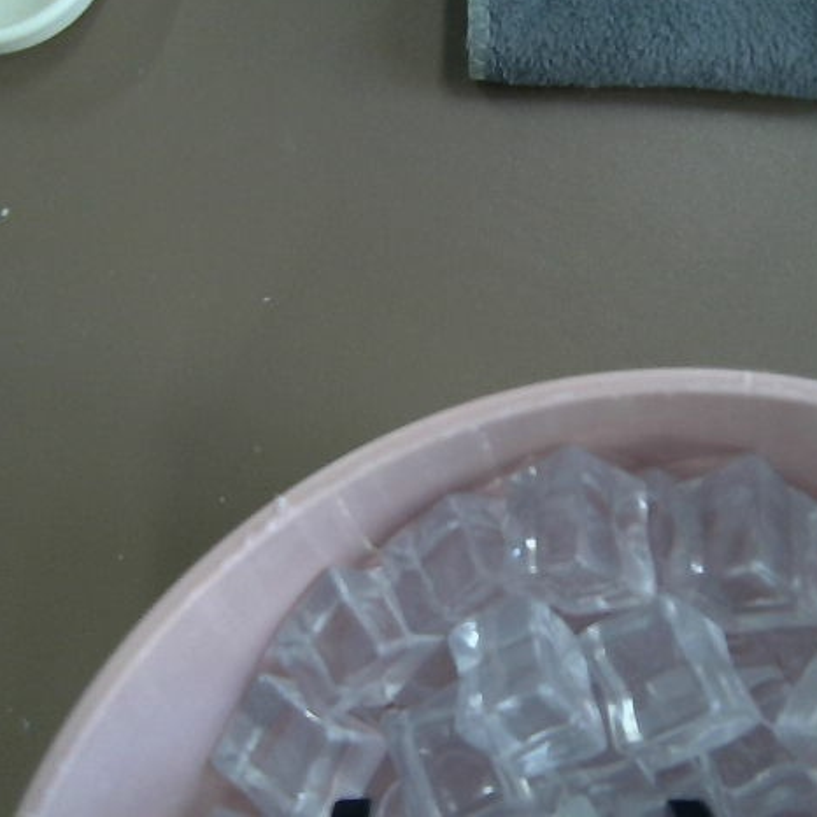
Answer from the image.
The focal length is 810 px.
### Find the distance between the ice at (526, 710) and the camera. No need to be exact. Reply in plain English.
It's about 0.15 m away.

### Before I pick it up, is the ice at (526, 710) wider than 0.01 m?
Yep

